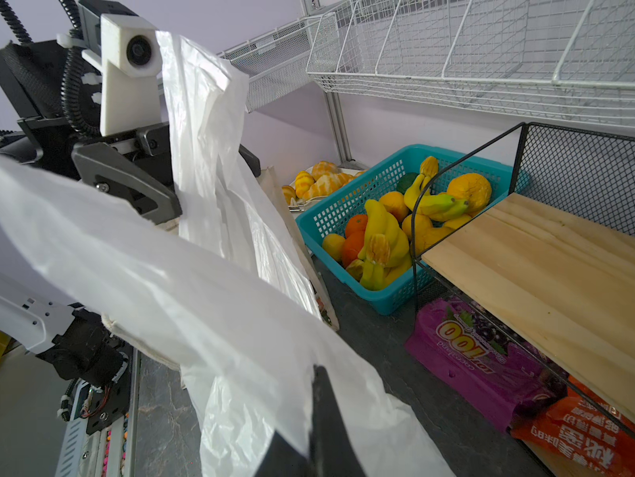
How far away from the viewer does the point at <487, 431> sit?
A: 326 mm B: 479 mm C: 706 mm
A
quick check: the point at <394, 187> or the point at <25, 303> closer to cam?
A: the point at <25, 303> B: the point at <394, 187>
A
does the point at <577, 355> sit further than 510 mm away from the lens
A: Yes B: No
B
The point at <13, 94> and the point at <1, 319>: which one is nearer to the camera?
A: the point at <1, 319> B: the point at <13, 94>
B
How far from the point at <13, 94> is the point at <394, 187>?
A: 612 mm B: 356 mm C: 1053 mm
A
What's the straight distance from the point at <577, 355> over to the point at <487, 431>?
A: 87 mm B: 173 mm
B
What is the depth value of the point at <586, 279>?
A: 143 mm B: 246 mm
B
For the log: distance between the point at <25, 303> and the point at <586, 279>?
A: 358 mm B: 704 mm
B
